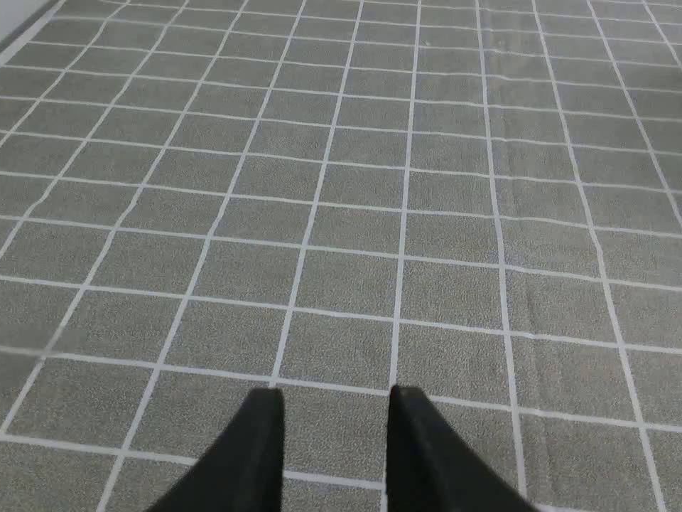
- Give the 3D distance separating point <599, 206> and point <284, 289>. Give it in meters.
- The distance is about 0.184 m.
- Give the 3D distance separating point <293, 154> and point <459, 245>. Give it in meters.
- The distance is about 0.122 m.
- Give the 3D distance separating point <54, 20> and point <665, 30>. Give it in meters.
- The distance is about 0.503 m.
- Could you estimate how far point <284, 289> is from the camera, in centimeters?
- 30.8 cm, roughly.
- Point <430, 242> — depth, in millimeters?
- I'd estimate 337 mm.
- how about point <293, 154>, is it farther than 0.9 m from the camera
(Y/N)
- N
